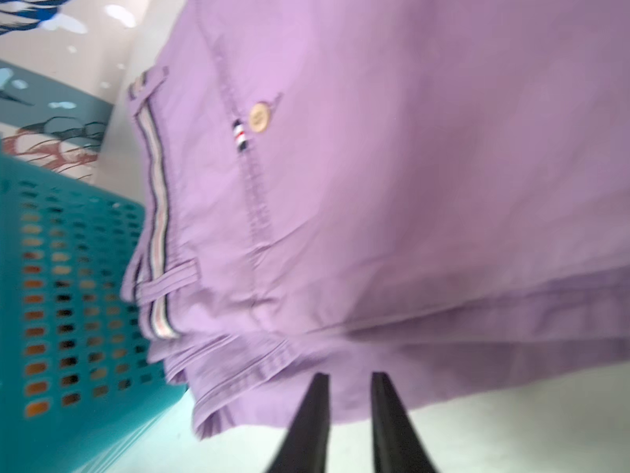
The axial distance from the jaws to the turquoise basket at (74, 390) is 3.7cm.
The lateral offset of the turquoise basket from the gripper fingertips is 16.0cm to the left.
